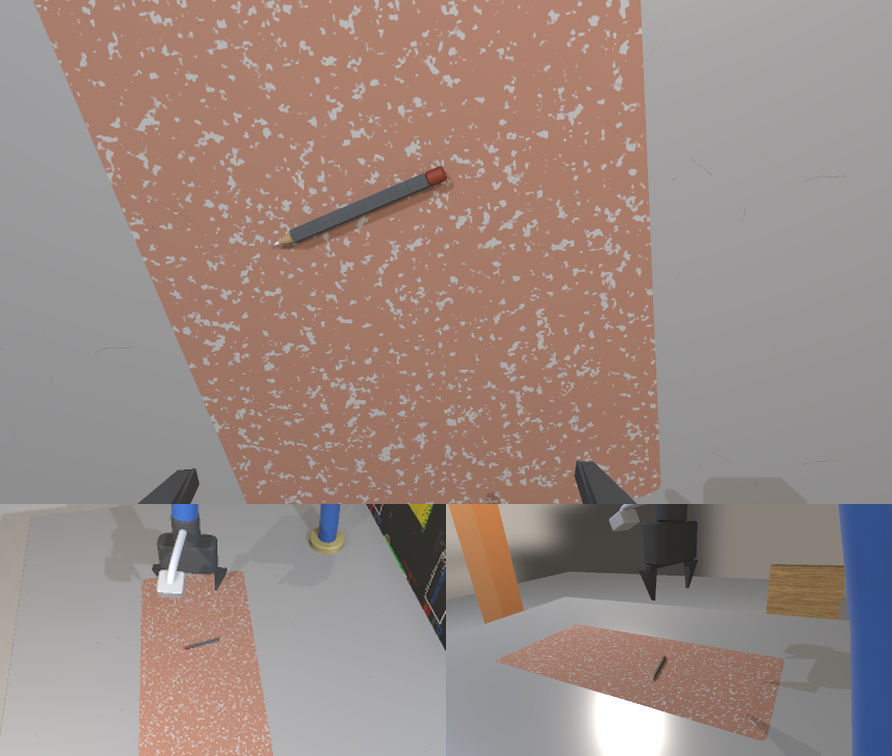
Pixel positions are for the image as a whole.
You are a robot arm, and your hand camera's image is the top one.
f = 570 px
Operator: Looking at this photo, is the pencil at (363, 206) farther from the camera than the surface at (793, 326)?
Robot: No.
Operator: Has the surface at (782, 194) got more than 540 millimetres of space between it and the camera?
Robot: No.
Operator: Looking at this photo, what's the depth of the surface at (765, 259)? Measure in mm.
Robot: 295 millimetres.
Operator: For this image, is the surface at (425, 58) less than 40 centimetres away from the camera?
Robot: Yes.
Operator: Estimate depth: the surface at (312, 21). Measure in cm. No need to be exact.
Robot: 24 centimetres.
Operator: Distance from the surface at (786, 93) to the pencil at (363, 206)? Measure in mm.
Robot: 204 millimetres.
